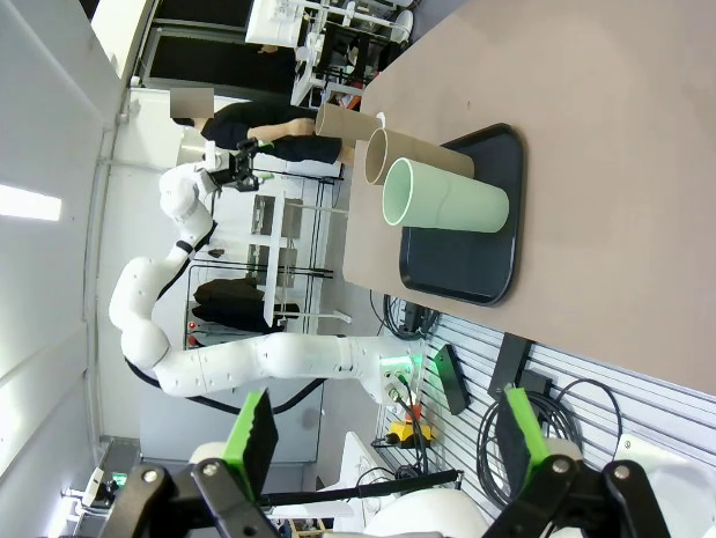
Input: Along the viewing direction, how far away is the spot at pixel 220,315?
Options: 119.9 cm | 404.5 cm | 179.8 cm | 269.7 cm
Output: 404.5 cm
Input: Along the viewing direction, how far away is the spot at pixel 599,98?
Options: 19.4 cm | 39.1 cm | 9.6 cm
Output: 39.1 cm
Input: Along the viewing direction, how far away is the spot at pixel 322,306?
Options: 451.5 cm | 124.1 cm | 861.2 cm | 236.7 cm
Output: 451.5 cm
Input: Along the viewing direction, how far away is the spot at pixel 603,352?
Options: 59.1 cm | 93.3 cm | 147.2 cm | 37.5 cm
Output: 37.5 cm
Input: Along the viewing direction, how far away is the spot at pixel 575,318?
Options: 18.1 cm | 63.4 cm | 27.5 cm | 41.8 cm
Output: 41.8 cm
Input: Along the viewing direction, how far away is the spot at pixel 484,72?
Options: 116.2 cm | 417.2 cm | 220.2 cm | 61.3 cm
Output: 61.3 cm
